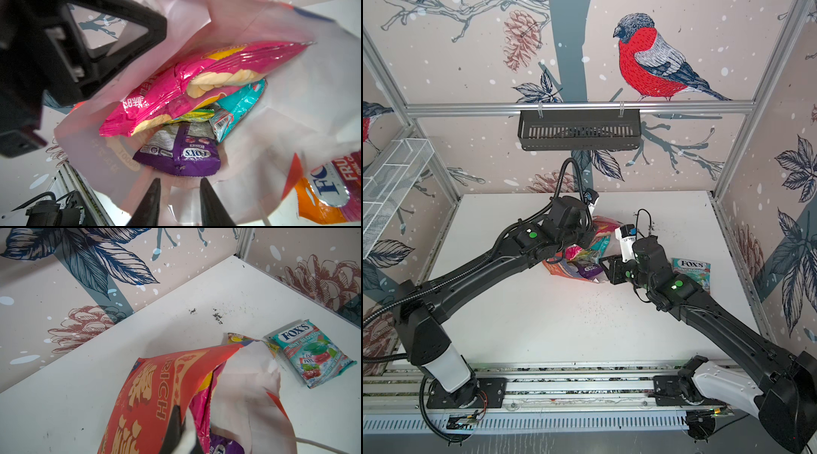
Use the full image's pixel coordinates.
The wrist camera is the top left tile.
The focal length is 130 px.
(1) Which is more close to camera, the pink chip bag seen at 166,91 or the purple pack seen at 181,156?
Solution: pink chip bag
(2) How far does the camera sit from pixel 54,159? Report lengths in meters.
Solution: 0.57
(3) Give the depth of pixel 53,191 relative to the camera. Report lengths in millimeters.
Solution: 535
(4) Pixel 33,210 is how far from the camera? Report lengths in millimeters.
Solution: 302
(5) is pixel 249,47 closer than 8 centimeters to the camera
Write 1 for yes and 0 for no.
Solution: 0
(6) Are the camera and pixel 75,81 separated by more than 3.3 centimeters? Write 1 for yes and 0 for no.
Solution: 1
